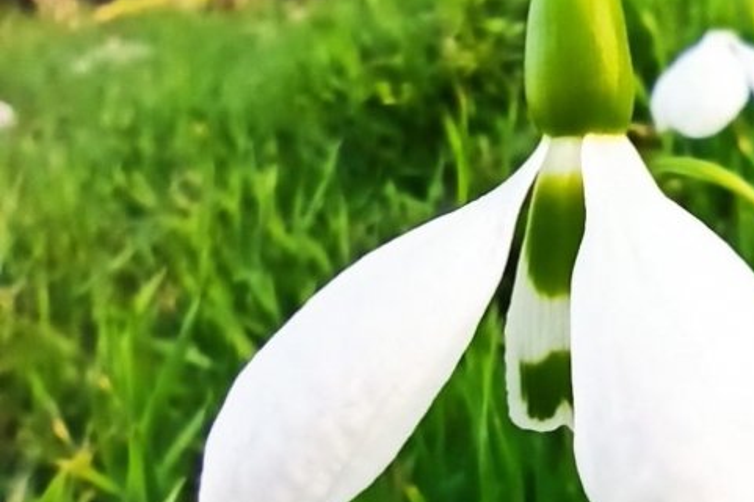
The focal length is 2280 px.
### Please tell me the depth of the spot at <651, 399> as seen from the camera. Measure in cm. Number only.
8.0

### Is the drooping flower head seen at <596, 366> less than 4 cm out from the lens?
no

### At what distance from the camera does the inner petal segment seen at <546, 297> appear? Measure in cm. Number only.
9.4

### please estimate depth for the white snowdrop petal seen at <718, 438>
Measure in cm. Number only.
7.8

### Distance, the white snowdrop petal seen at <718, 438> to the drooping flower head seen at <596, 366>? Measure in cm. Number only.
0.6

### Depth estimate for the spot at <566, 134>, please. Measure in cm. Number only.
9.0

